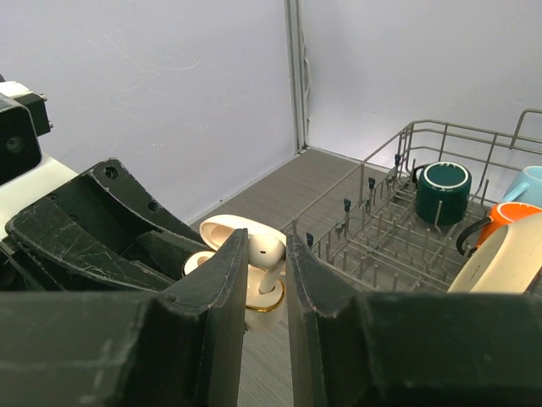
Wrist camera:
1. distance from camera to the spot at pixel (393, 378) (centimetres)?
around 2.9 cm
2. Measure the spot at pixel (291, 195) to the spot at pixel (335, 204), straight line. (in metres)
around 0.107 m
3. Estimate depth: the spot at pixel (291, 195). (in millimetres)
around 778 mm
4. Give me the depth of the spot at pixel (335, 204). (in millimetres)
around 733 mm
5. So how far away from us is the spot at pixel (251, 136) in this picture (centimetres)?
around 86.9 cm
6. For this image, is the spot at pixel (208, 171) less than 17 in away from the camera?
no
